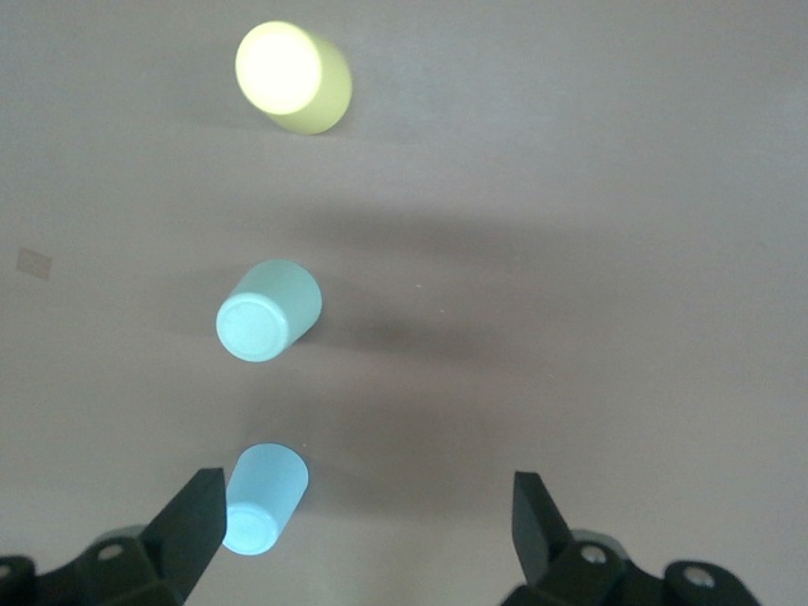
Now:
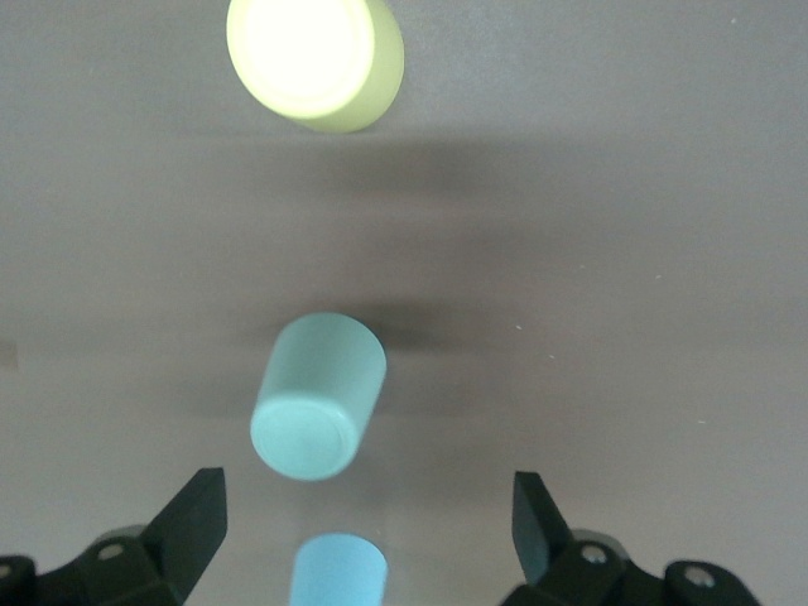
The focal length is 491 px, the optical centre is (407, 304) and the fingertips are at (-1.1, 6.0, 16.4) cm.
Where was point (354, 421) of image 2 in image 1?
[290, 328]
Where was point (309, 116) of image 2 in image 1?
[280, 113]
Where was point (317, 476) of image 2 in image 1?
[254, 359]
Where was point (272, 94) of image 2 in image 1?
[257, 96]
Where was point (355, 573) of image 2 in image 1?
[281, 471]
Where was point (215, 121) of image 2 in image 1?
[221, 116]
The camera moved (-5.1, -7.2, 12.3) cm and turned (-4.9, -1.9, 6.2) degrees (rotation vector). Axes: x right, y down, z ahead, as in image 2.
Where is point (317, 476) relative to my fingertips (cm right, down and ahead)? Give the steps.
Same point in image 1: (254, 359)
Lens distortion: small
Corrected for the turn = (254, 359) rotated by (4.9, 1.9, -6.2) degrees = (277, 332)
Shift in y = 332 - 476 = -144 px
Pixels from centre = 332 - 304 = 28 px
Depth = (focal length * move down - pixels from centre * move ahead) / shift = (491 * (-7.2) - 28 * 12.3) / (-144) = (-3535.2 - 344.4) / (-144) = -3879.6 / (-144) = 26.9 cm
Right of the camera = (x - centre x) * depth / focal length = (317 - 407) * 26.9 / 491 = -4.9 cm
Down from the camera = (y - centre y) * depth / focal length = (476 - 304) * 26.9 / 491 = 9.4 cm
From the fingertips = (right, down, depth) - fingertips = (-4.9, 9.4, 26.9) - (-1.1, 6.0, 16.4) = (-3.8, 3.4, 10.5) cm
Would the fingertips close on that exact spot? no
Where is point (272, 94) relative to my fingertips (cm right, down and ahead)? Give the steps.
Same point in image 1: (257, 96)
Lens distortion: small, but the parallax is too slight for a reliable depth
Depth by eye ~ 18.9 cm
Right of the camera ~ -5.3 cm
Down from the camera ~ -8.2 cm
From the fingertips = (right, down, depth) - fingertips = (-5.3, -8.2, 18.9) - (-1.1, 6.0, 16.4) = (-4.2, -14.2, 2.5) cm
Would the fingertips close on that exact spot? no
